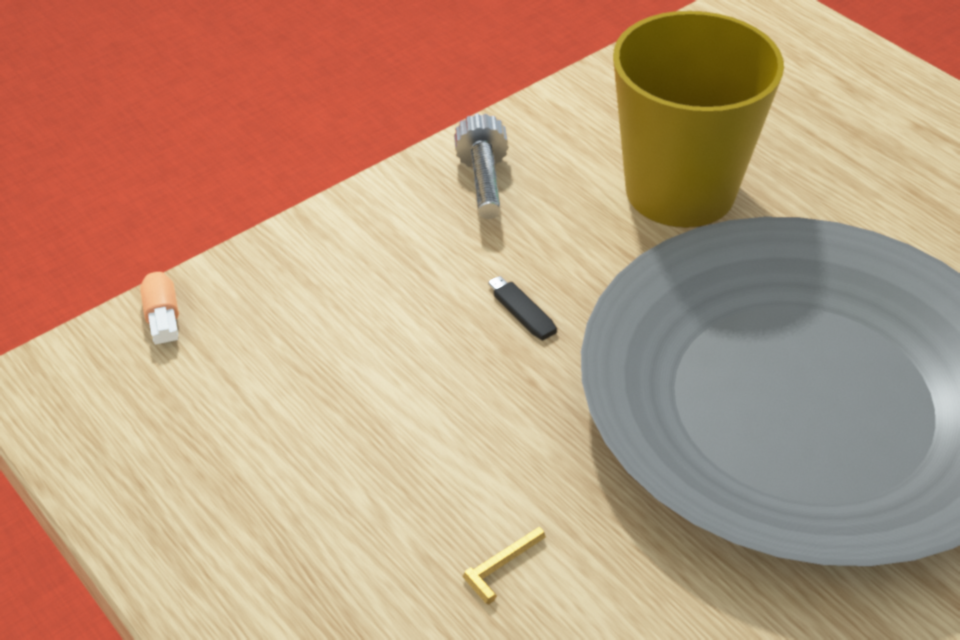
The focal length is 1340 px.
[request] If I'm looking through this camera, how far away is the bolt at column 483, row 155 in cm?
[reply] 70.6
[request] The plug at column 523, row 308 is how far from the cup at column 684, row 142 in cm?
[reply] 11.1
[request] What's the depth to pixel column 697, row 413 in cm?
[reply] 60.4
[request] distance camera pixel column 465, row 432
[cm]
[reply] 60.2
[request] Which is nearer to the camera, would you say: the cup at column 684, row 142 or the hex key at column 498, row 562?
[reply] hex key
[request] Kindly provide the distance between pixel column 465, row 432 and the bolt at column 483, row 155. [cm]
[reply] 17.2
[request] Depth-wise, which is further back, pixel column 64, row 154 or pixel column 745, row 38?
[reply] pixel column 64, row 154
